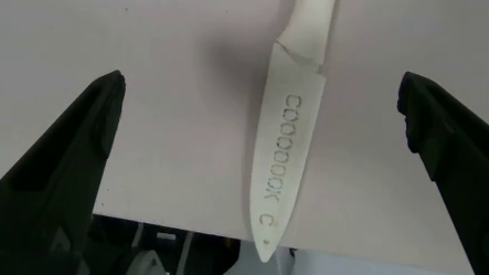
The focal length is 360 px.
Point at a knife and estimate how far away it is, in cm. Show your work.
Pixel: (296, 78)
Endpoints: (269, 69), (324, 80)
Size in pixels = sqrt((324 - 269)**2 + (80 - 69)**2) = 56 px
Actual size ~ 2.5 cm
Distance = focal length * actual size / size in pixels = 360 * 2.5 / 56 = 16.1 cm
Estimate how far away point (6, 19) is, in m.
0.17
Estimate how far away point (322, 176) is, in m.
0.17
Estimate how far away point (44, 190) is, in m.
0.07
